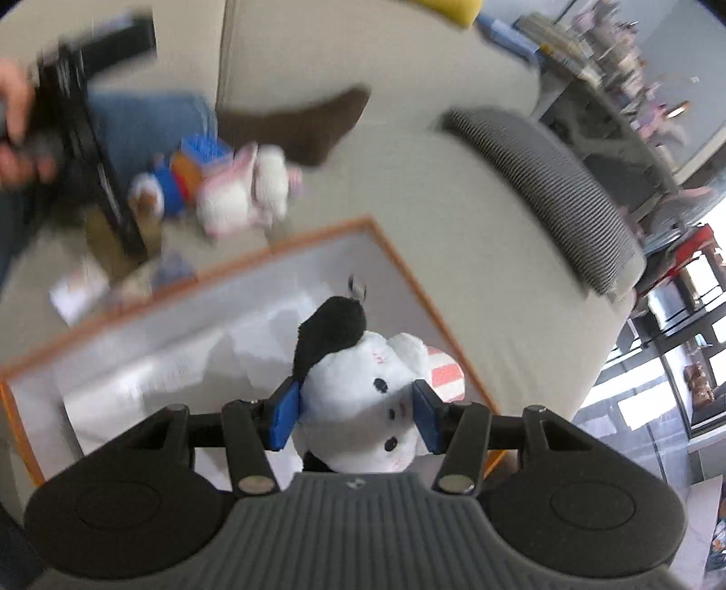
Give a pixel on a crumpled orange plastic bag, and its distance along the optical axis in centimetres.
No crumpled orange plastic bag in view.
Where in the image do you see the orange-rimmed box, and how far from the camera (in centimetres)?
[181, 344], 23.6 cm
In terms of depth, which comes first from the camera: the grey ribbed cushion or the surface at [286, 154]?
surface at [286, 154]
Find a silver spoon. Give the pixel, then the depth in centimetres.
Not found.
